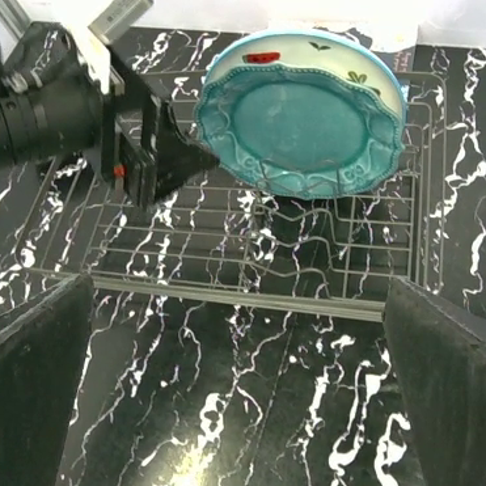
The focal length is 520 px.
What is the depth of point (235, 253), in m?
0.587
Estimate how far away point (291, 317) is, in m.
0.536
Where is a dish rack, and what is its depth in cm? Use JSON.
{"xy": [224, 243], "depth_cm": 59.6}
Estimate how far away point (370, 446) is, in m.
0.463
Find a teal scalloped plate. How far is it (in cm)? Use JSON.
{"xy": [303, 132], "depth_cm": 51.5}
